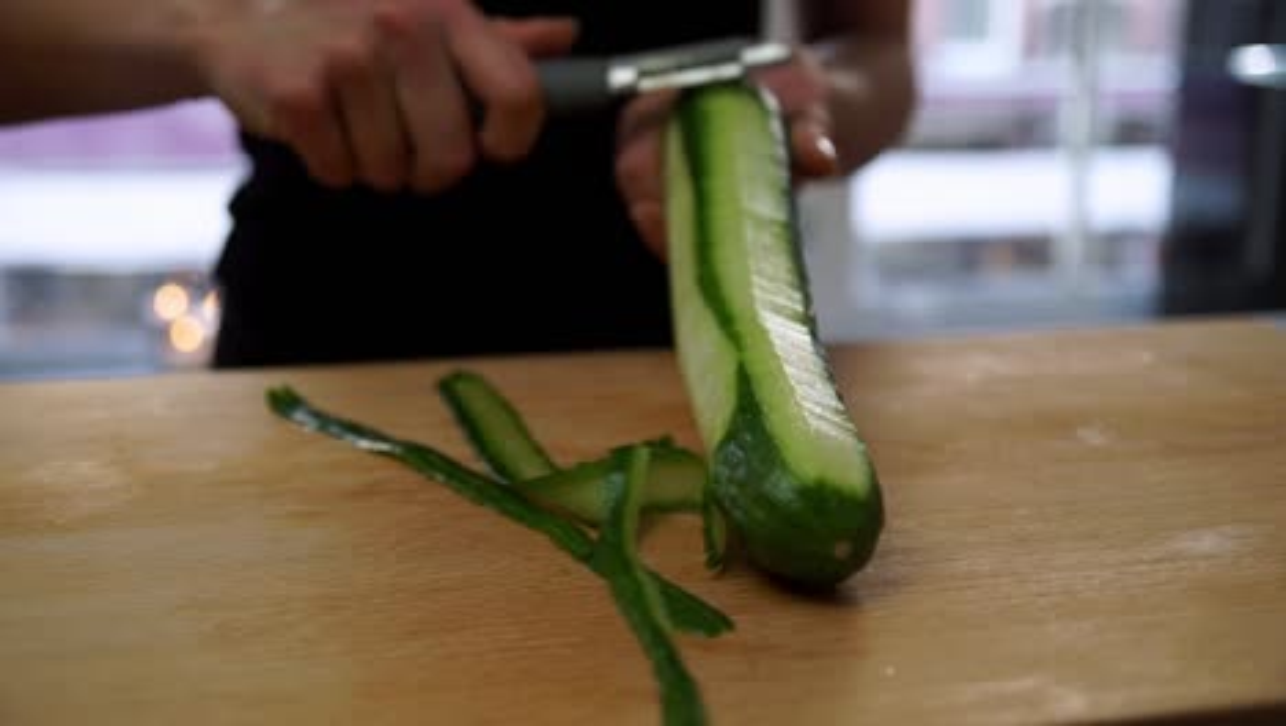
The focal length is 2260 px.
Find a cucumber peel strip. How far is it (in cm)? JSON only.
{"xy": [487, 496], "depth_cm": 83.0}
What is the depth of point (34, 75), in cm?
105.6
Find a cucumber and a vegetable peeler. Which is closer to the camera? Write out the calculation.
Cucumber: at (759, 347), depth ≈ 80.9 cm
Vegetable peeler: at (649, 72), depth ≈ 100.6 cm
Comparison: 80.9 < 100.6
Answer: cucumber
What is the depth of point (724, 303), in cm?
84.8
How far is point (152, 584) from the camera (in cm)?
76.8
